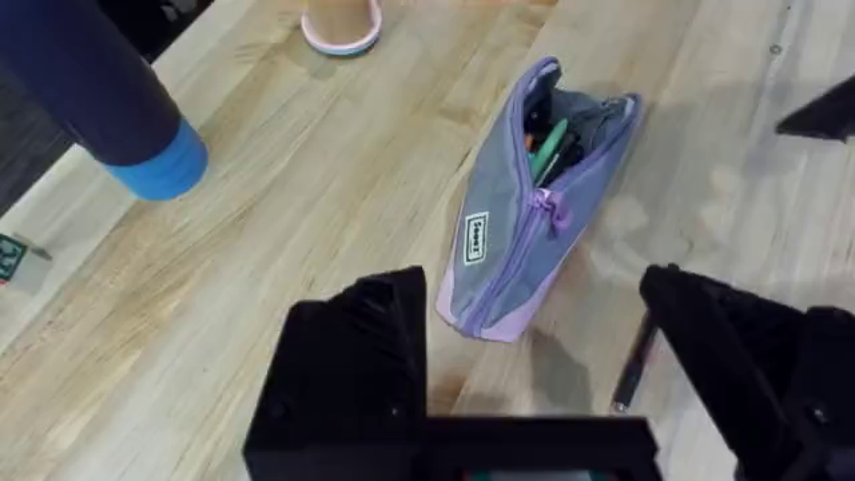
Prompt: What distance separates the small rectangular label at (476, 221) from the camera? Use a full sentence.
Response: From where the picture was taken, the small rectangular label at (476, 221) is about 14.3 inches away.

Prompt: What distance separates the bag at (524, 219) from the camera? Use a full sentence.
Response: From where the picture was taken, the bag at (524, 219) is about 12.7 inches away.

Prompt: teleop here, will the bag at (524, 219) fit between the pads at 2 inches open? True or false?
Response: false

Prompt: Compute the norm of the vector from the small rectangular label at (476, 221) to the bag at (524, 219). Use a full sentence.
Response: The small rectangular label at (476, 221) and the bag at (524, 219) are 1.9 inches apart.

